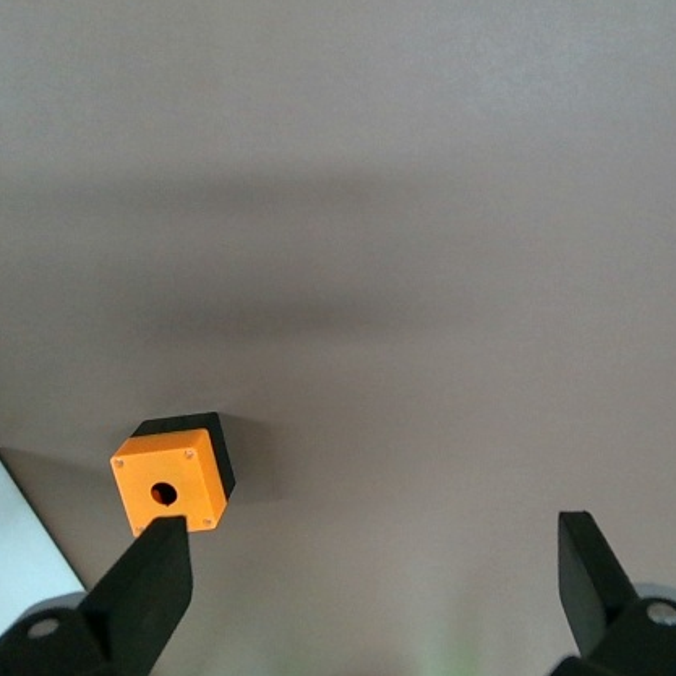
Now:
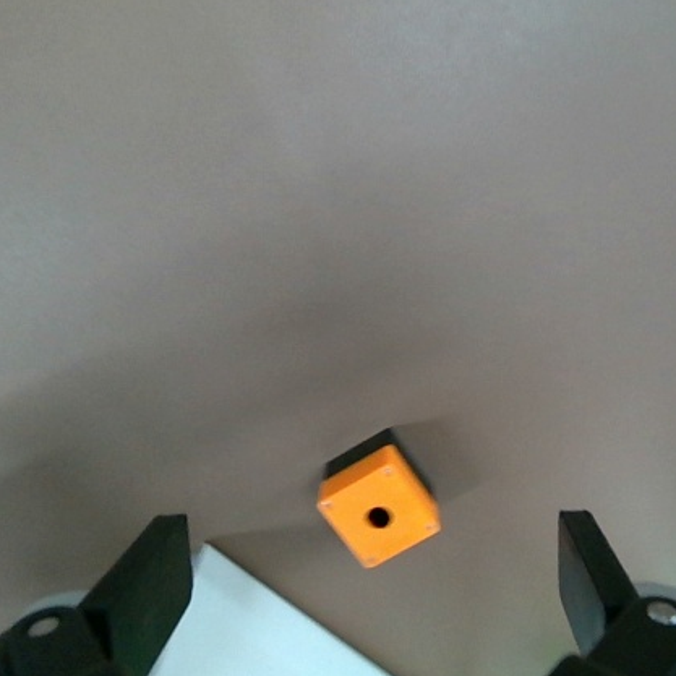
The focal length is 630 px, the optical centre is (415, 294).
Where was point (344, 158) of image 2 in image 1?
[274, 146]
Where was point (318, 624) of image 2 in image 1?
[71, 570]
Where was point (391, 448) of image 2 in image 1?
[205, 433]
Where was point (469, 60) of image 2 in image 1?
[425, 110]
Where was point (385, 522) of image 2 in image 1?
[166, 500]
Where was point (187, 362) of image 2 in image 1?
[44, 270]
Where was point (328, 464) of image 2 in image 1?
[141, 423]
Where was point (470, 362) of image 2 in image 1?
[316, 384]
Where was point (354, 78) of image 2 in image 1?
[312, 78]
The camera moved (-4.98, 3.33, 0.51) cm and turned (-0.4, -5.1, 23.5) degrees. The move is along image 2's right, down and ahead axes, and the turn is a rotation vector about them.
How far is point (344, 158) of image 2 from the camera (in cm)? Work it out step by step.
In image 1: (274, 146)
Lens distortion: small
Corrected for the turn = (274, 146) rotated by (0.4, 5.1, -23.5) degrees = (283, 200)
Shift in x = 283 - 344 = -61 px
Pixels from centre = 283 - 415 = -132 px
Depth = (focal length * move right - pixels from centre * move ahead) / shift = (630 * (-4.98) - (-132) * 0.51) / (-61) = (-3137.4 - (-67.32)) / (-61) = -3070.08 / (-61) = 50.3 cm
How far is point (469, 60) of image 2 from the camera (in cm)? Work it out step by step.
In image 1: (425, 110)
Lens distortion: small
Corrected for the turn = (425, 110) rotated by (0.4, 5.1, -23.5) degrees = (404, 105)
Shift in x = 404 - 469 = -65 px
Pixels from centre = 404 - 415 = -11 px
Depth = (focal length * move right - pixels from centre * move ahead) / shift = (630 * (-4.98) - (-11) * 0.51) / (-65) = (-3137.4 - (-5.61)) / (-65) = -3131.79 / (-65) = 48.2 cm
